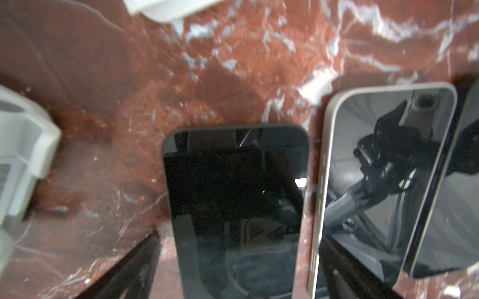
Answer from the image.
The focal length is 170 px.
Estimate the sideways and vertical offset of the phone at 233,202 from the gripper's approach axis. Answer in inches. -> left 0.1 inches / up 0.9 inches
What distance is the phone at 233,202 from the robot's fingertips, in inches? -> 0.9 inches
